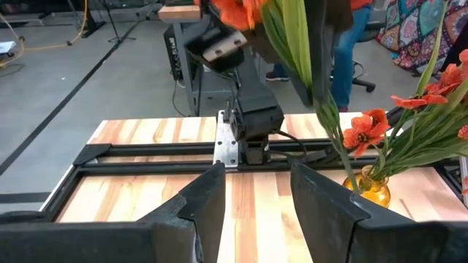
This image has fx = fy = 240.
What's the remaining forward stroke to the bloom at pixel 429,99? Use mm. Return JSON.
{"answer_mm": 79}

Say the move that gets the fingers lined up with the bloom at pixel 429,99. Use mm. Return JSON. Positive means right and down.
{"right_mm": 135, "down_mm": -19}

